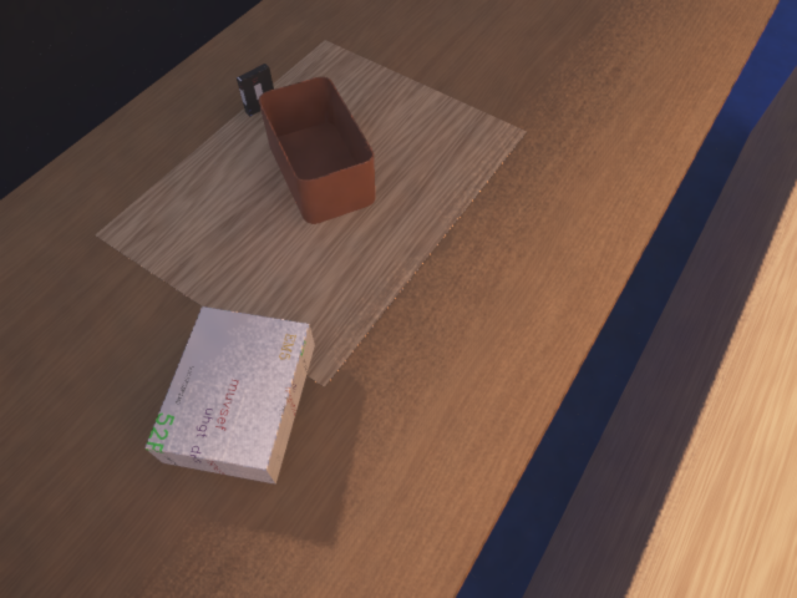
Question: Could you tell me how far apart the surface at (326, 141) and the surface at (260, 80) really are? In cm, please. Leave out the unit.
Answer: 11.1

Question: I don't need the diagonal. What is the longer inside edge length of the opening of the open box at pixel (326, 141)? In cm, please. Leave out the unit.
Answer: 14.7

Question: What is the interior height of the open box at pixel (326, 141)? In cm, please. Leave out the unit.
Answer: 6.9

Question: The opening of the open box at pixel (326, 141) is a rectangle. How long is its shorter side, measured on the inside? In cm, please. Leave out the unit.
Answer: 8.6

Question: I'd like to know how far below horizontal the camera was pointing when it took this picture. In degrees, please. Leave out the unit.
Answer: 59

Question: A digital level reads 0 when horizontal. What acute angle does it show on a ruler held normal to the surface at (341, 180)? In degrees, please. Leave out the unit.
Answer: 0

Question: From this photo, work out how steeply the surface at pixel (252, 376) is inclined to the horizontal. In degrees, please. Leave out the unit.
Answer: 0

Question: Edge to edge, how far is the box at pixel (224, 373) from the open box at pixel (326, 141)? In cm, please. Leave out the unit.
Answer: 15.0

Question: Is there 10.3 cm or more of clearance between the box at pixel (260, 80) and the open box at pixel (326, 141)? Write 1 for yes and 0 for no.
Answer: 0

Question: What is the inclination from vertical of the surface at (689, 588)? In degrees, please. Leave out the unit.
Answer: 0

